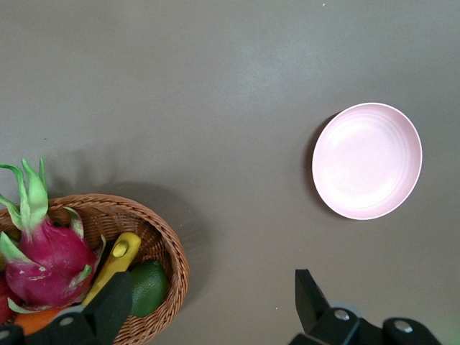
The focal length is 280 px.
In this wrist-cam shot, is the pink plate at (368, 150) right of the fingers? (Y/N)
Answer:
Y
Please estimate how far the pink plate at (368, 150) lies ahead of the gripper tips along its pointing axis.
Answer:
approximately 32 cm
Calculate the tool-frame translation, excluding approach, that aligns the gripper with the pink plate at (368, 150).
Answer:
right by 25 cm; up by 6 cm
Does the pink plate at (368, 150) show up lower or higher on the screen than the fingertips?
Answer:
higher
